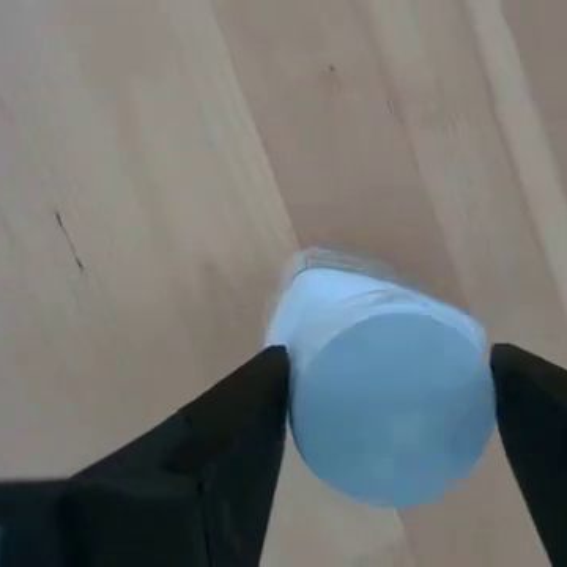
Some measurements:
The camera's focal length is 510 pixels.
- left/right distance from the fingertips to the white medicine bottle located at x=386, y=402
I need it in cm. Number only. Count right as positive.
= -0.3
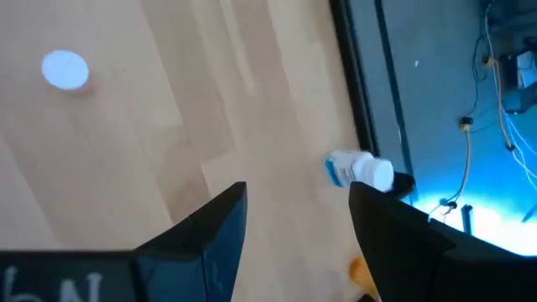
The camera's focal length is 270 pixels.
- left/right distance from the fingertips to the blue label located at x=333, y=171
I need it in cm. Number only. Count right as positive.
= 7.7
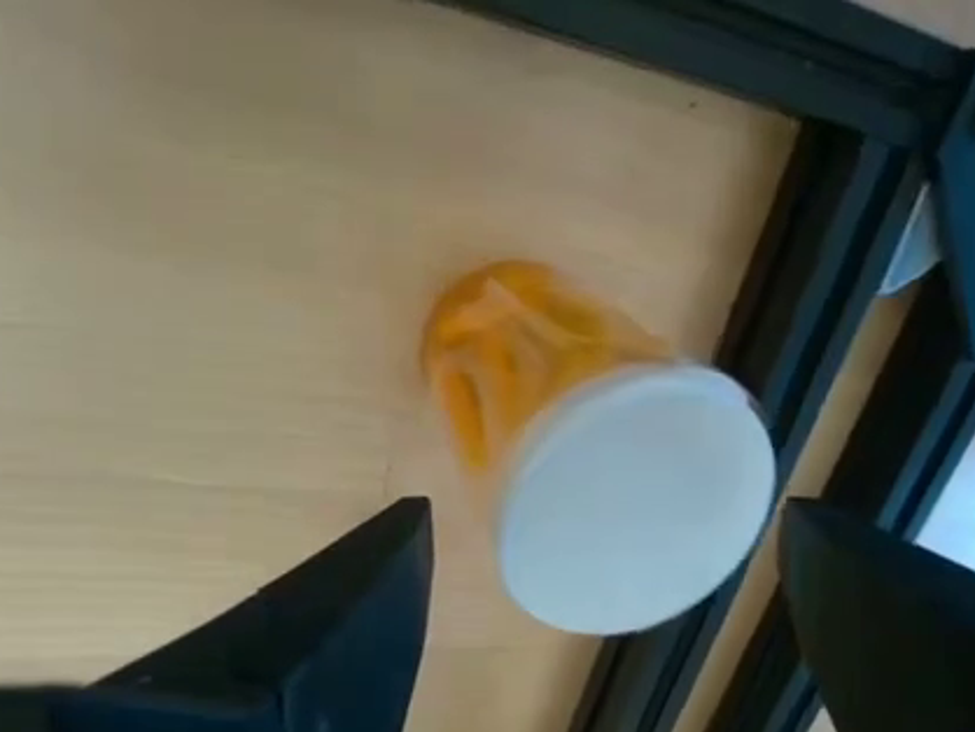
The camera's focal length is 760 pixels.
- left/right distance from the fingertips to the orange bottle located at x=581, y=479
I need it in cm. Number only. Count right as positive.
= -0.3
